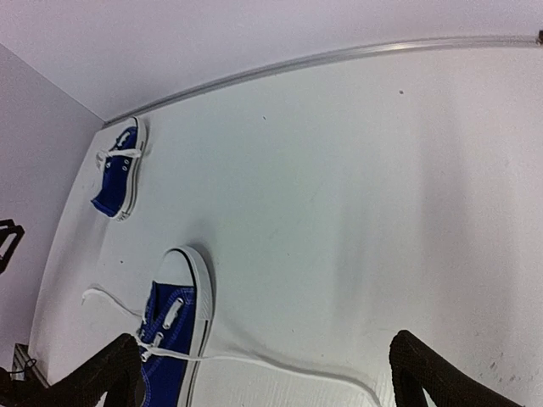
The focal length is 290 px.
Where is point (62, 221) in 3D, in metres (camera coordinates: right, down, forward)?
(-0.570, 0.049, 0.686)

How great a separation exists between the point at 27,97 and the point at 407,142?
927 mm

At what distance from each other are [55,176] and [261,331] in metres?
0.758

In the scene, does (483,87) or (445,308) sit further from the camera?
(483,87)

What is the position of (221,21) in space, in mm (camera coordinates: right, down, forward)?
(-76, -318, 438)

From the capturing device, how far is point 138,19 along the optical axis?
0.447m

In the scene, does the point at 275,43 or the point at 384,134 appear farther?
the point at 275,43

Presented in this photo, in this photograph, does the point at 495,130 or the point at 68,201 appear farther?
the point at 68,201

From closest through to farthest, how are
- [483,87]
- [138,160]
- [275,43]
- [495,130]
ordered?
[495,130] → [483,87] → [275,43] → [138,160]

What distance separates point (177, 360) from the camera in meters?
0.296

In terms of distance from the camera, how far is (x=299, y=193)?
0.354 meters

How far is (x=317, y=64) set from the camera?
434 millimetres

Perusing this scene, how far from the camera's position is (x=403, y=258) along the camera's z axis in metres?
0.265

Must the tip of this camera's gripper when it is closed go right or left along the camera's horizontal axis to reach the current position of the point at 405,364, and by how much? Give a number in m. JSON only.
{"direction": "right", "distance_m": 0.045}

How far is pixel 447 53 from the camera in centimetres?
32.5

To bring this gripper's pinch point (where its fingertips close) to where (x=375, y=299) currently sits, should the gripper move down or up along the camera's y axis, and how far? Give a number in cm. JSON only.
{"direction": "down", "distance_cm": 4.2}

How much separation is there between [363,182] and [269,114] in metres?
0.195

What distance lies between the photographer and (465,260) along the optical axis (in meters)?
0.233

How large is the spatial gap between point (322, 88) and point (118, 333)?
0.506m

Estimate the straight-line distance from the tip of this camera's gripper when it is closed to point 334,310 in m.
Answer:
0.204

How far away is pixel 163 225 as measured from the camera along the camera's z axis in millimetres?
452

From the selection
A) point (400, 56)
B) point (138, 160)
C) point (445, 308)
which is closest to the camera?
point (445, 308)

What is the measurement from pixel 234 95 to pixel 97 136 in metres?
0.531

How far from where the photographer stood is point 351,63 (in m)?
0.400

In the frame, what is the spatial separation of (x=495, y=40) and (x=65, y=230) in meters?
1.000

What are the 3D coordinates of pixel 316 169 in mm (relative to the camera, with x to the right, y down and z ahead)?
(62, -43, 357)

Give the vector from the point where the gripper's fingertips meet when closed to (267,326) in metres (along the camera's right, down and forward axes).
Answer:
(0.000, 0.084, 0.211)
